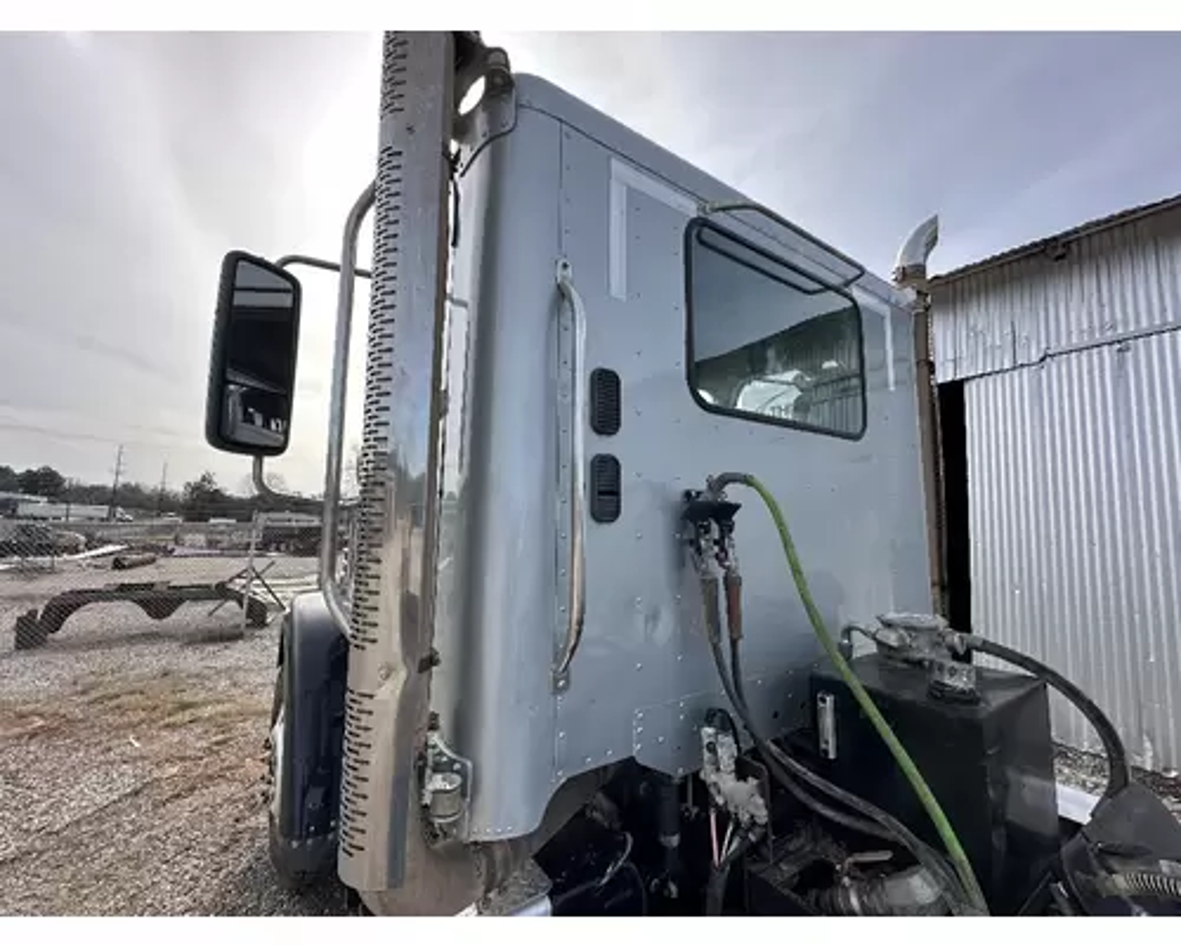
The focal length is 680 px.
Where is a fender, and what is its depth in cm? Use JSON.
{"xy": [310, 733], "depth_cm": 198.5}
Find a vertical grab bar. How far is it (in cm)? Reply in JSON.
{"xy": [338, 416], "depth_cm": 168.9}
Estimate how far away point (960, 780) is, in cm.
174.1
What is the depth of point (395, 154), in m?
1.543
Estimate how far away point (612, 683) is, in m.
1.705
